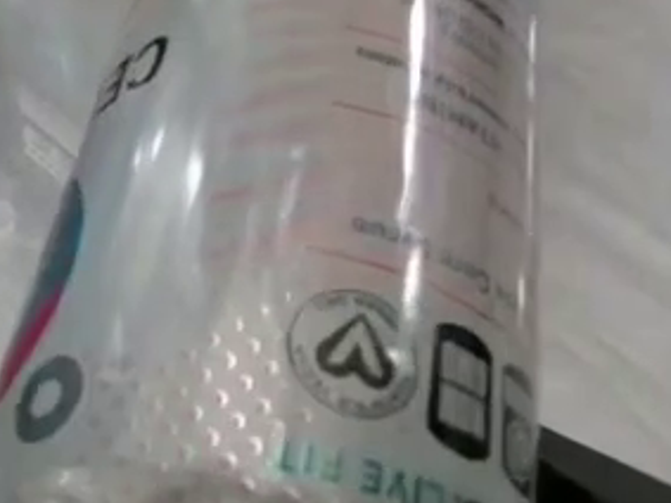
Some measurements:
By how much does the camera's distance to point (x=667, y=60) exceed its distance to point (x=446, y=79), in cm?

approx. 7.5 centimeters

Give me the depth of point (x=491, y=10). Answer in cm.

approx. 9.3 centimeters

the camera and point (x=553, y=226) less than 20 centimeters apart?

yes

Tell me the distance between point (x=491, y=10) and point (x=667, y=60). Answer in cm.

approx. 7.9 centimeters

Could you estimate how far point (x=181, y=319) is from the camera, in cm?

approx. 6.6 centimeters

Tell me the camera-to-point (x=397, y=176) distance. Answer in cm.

approx. 7.6 centimeters

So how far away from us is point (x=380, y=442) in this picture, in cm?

approx. 6.4 centimeters

